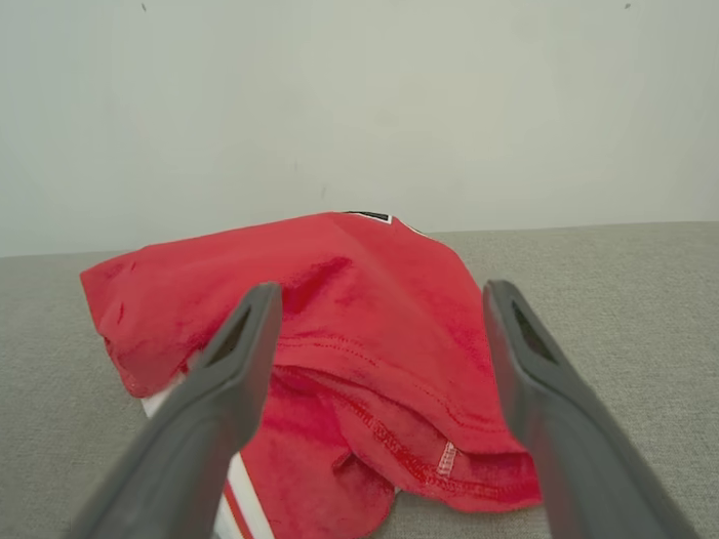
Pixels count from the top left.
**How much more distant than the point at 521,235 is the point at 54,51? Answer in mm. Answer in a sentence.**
It's 167 mm farther away.

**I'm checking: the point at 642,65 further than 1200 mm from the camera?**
nope

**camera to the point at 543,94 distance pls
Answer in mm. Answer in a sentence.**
I'd say 602 mm.

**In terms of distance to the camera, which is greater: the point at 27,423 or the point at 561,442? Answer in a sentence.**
My answer is the point at 27,423.

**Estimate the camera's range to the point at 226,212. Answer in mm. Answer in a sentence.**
It's 719 mm away.

